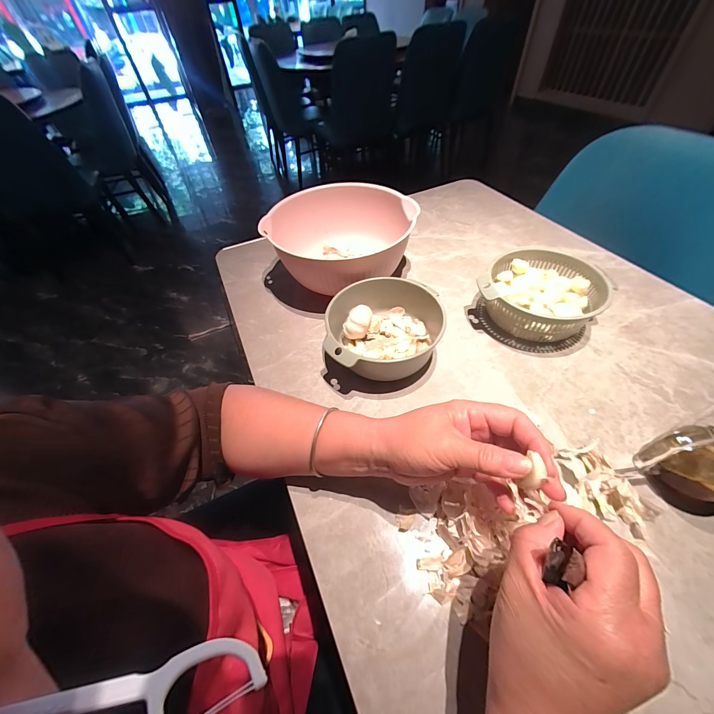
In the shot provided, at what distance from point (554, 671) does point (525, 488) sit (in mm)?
97

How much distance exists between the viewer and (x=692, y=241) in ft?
1.855

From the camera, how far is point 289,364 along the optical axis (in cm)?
46.2

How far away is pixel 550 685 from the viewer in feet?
0.509

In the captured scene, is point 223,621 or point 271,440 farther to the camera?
point 271,440

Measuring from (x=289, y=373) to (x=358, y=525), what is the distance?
228 millimetres

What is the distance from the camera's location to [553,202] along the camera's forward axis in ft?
2.408

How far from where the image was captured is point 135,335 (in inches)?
59.16

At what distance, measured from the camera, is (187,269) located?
1.861 metres

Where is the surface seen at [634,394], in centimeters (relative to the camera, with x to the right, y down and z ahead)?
(36.2, 4.9, 39.5)

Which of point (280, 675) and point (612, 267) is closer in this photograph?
point (280, 675)

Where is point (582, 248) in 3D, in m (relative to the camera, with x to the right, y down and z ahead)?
(0.441, -0.212, 0.593)

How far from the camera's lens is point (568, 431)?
1.221 ft

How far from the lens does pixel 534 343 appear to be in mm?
455

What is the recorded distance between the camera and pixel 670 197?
1.900 feet

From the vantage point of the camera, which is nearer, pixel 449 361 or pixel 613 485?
pixel 613 485

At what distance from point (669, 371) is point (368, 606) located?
48.2 cm

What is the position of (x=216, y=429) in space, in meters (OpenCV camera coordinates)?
(-0.154, 0.079, 0.331)

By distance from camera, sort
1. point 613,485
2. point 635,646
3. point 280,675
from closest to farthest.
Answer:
point 635,646 → point 613,485 → point 280,675

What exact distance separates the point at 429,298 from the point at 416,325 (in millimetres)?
50

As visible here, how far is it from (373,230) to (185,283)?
5.239 ft

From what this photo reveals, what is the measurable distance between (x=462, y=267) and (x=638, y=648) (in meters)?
0.548

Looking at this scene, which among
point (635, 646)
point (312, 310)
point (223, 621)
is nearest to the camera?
point (635, 646)
